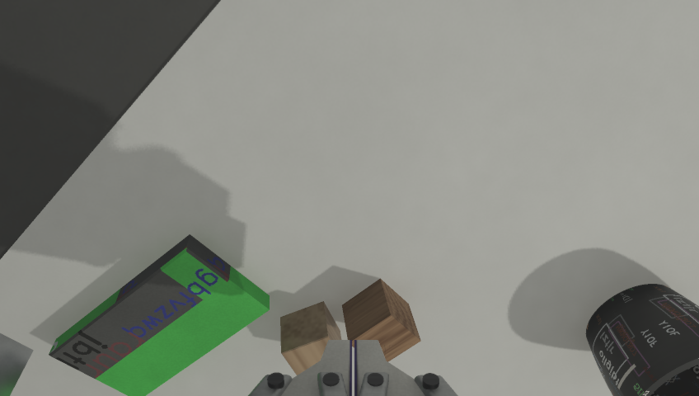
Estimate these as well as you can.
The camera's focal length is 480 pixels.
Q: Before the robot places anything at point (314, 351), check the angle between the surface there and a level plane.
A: Approximately 0 deg.
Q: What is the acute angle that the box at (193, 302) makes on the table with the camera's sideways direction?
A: Approximately 37 deg.
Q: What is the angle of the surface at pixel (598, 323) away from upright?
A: Approximately 12 deg.
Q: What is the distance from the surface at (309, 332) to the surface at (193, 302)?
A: Approximately 44 mm.
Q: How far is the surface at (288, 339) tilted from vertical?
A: Approximately 0 deg.
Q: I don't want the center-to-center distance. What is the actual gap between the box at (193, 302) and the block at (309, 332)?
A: Approximately 12 mm.
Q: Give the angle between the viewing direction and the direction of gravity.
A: Approximately 33 deg.
